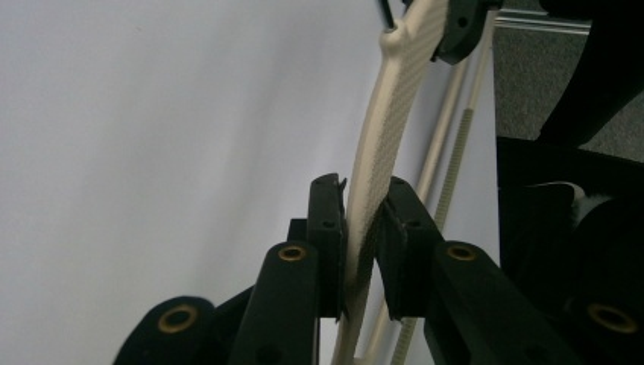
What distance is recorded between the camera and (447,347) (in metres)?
0.066

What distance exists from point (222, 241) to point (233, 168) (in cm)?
4.8

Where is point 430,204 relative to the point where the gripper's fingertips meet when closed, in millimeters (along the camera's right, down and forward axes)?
(56, 6, 85)

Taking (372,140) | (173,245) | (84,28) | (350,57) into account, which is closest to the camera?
(372,140)

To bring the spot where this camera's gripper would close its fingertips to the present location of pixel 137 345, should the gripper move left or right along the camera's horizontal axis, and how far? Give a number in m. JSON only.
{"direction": "left", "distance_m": 0.039}

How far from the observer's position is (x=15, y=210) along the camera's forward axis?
0.681 feet

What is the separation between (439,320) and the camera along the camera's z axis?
7.1cm

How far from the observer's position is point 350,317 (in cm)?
9.1

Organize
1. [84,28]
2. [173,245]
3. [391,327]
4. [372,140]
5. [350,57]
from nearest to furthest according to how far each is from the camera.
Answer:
[372,140], [391,327], [173,245], [350,57], [84,28]

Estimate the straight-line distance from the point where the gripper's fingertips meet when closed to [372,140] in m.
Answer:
0.041

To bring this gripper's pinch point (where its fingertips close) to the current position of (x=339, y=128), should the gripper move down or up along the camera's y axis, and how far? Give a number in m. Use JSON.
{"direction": "up", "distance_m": 0.044}

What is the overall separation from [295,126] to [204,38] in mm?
111

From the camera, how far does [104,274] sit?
19.0cm

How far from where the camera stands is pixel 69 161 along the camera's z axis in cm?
22.0

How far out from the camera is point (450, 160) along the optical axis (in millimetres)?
208

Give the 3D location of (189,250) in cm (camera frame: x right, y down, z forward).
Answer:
(-7.9, 4.0, 19.4)

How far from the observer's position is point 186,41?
25.7 cm

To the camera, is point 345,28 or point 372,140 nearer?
point 372,140

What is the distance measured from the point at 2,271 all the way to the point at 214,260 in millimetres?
126

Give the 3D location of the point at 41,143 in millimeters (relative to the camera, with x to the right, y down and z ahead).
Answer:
(-194, -27, 226)

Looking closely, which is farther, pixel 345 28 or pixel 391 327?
pixel 345 28

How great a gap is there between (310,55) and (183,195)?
136mm

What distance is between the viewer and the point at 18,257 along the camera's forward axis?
0.196 m

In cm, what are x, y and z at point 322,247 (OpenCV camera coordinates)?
(0.0, 1.5, 7.9)

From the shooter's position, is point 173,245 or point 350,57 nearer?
point 173,245

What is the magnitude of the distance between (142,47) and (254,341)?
0.905 feet

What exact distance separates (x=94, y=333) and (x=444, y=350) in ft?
0.630
